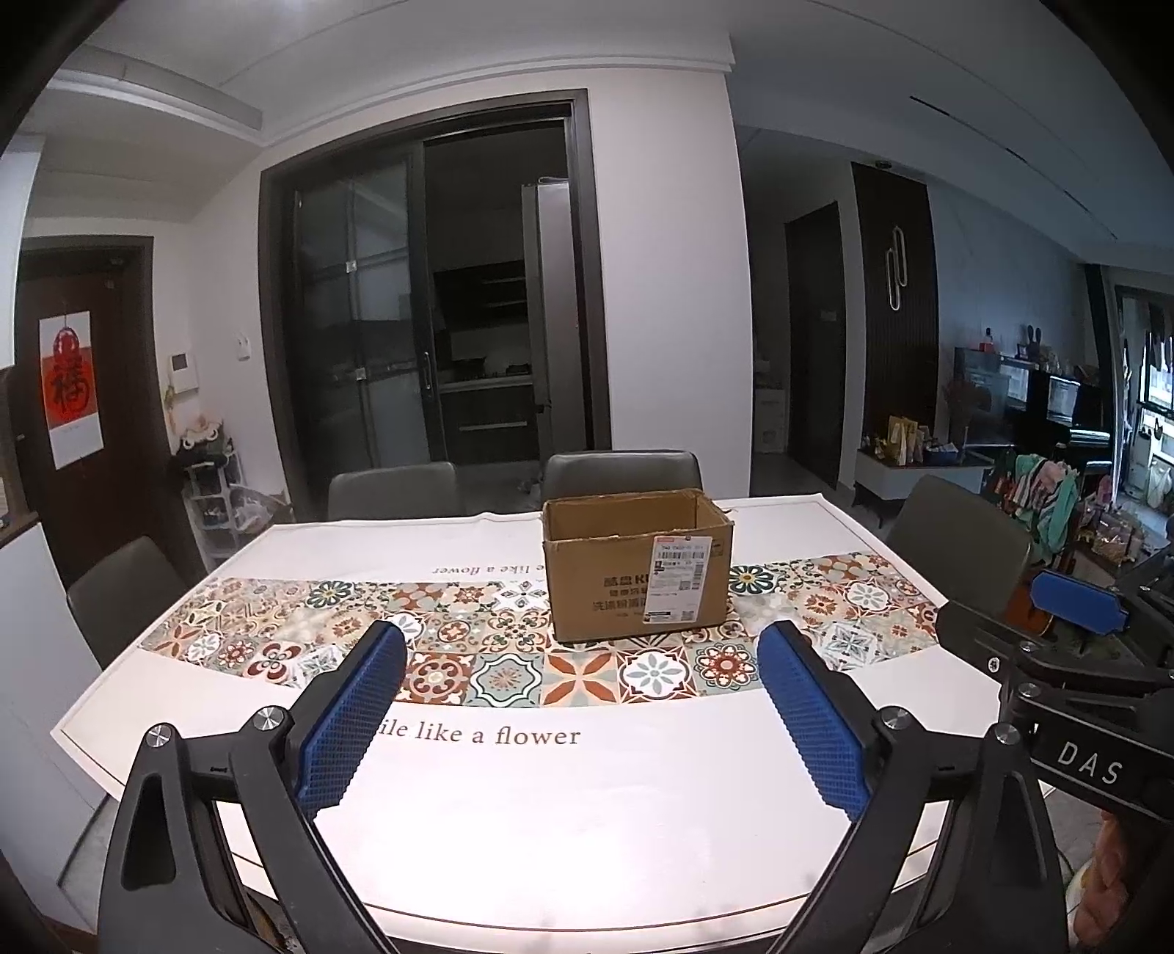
> How broad is the box @ (633, 564)?
A) 373 millimeters
B) 226 millimeters
B
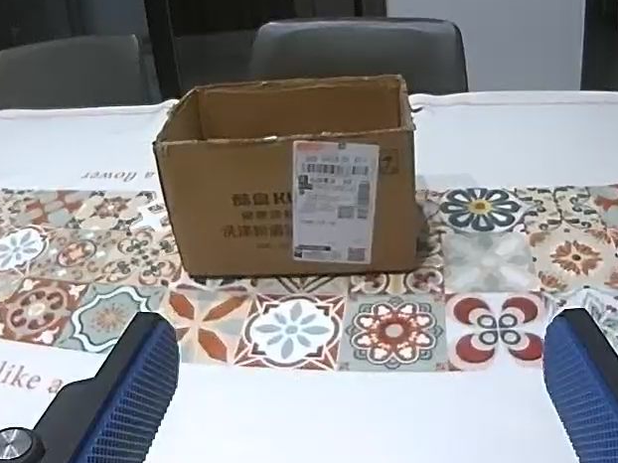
> How broad is the cardboard box @ (236, 148)?
A) 104 millimeters
B) 225 millimeters
C) 487 millimeters
D) 1055 millimeters
B
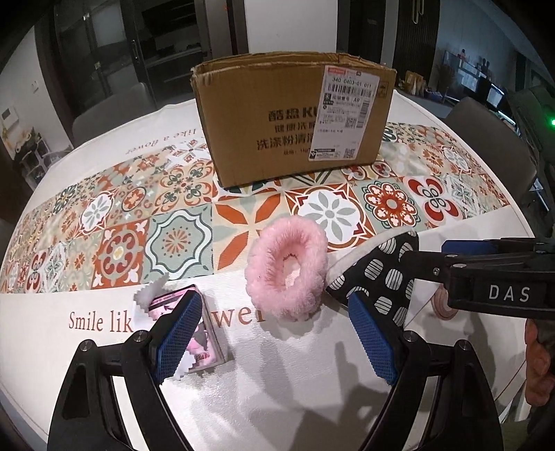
> How broad is the fluffy pink scrunchie?
A) 29 millimeters
B) 115 millimeters
C) 58 millimeters
C
